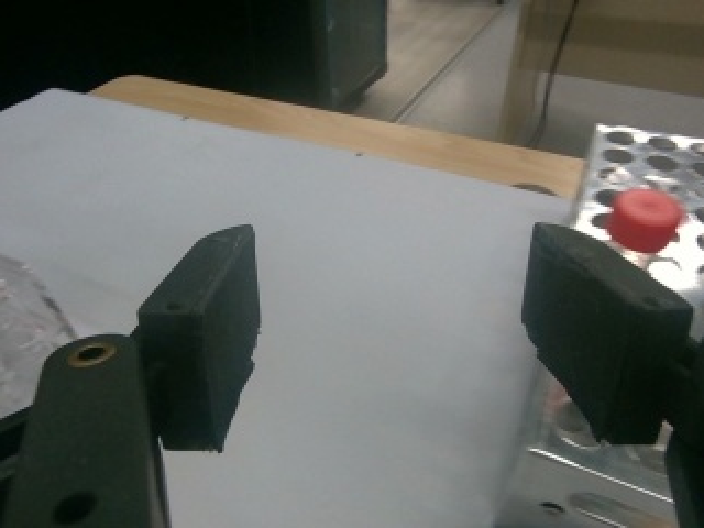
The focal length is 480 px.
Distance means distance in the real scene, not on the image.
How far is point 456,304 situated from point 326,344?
0.279 ft

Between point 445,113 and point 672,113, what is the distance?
931 mm

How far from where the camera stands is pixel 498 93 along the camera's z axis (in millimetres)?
2067

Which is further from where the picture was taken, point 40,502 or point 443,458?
point 443,458

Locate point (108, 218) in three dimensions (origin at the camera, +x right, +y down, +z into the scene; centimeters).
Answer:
(-19.1, -3.6, 37.8)

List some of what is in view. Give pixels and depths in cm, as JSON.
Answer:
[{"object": "metal rack", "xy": [685, 166], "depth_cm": 27.1}]

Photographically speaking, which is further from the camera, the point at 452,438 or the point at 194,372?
the point at 452,438

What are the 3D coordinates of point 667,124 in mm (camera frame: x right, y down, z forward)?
(1249, -553, 1860)

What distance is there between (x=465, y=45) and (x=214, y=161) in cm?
244.8

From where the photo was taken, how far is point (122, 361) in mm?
67

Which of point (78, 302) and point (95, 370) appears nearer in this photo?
point (95, 370)

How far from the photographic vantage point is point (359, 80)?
1.864 meters

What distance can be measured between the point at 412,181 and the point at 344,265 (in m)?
0.112

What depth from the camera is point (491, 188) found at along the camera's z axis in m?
0.388

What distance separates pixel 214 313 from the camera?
0.076m

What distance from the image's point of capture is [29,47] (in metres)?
1.015

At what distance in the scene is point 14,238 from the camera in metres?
0.364

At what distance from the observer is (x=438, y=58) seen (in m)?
2.388
